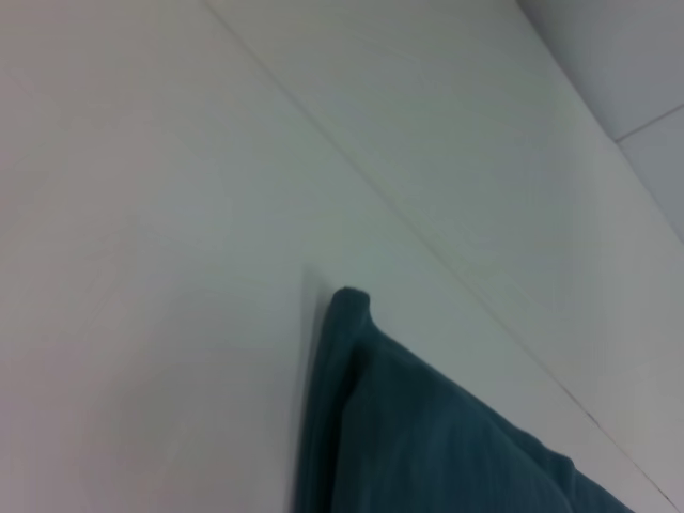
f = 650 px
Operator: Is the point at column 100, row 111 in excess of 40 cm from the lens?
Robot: no
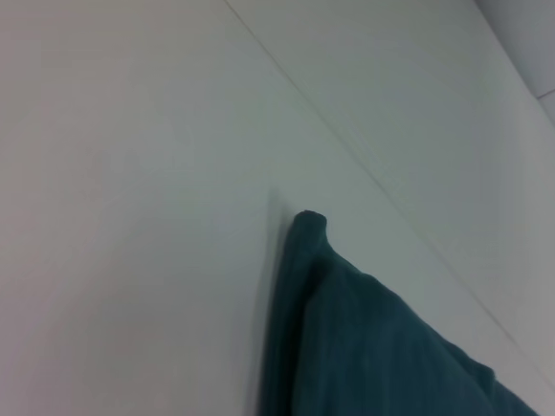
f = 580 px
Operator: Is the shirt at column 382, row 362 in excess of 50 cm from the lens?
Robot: no
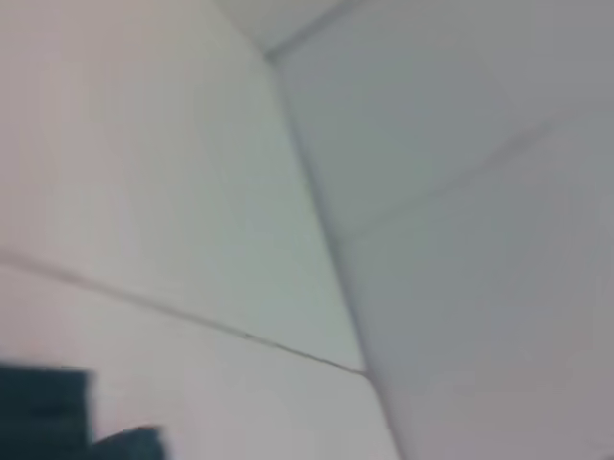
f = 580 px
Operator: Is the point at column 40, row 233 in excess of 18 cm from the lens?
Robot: yes
